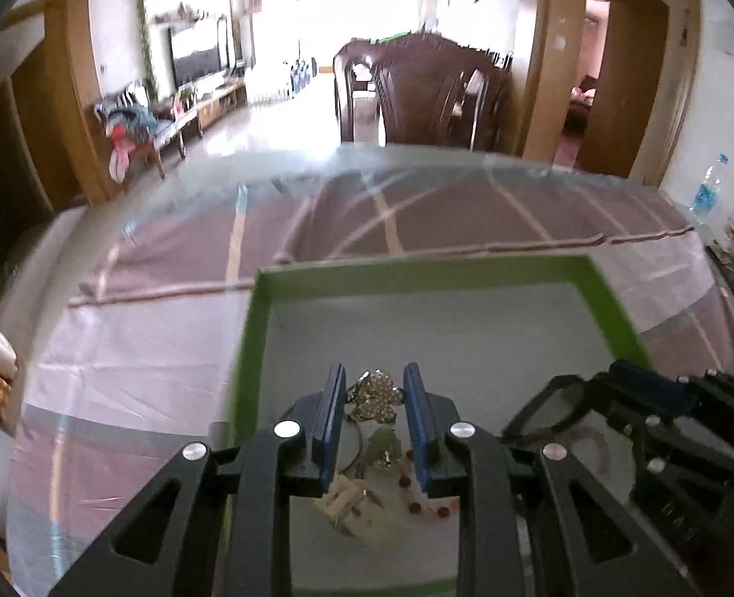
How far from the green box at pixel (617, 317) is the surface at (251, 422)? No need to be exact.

27 centimetres

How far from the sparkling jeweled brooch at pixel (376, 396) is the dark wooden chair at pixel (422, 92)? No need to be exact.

82 centimetres

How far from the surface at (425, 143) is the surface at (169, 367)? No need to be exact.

81 centimetres

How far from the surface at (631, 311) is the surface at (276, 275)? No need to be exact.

39 centimetres

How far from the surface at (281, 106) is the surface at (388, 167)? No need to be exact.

397 centimetres

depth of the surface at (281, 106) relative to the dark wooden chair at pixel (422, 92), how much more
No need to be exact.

274 centimetres

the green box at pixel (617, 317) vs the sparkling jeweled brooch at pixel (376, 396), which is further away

the green box

